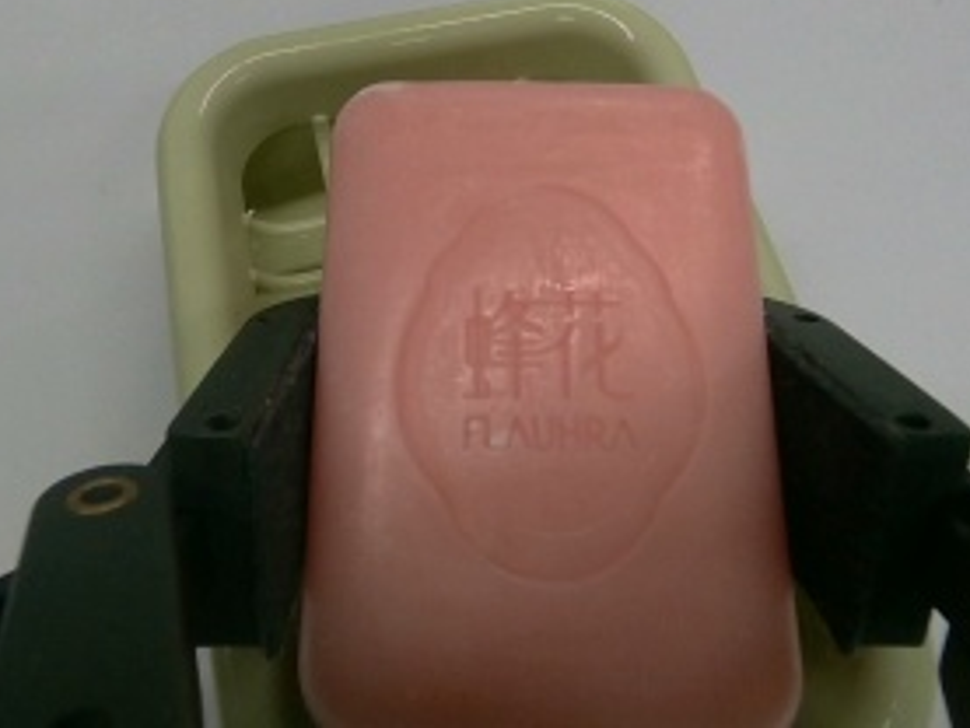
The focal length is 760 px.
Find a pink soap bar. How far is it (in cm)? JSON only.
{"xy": [548, 586], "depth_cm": 7.4}
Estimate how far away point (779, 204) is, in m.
0.15
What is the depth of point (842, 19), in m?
0.16
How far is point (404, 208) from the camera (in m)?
0.08
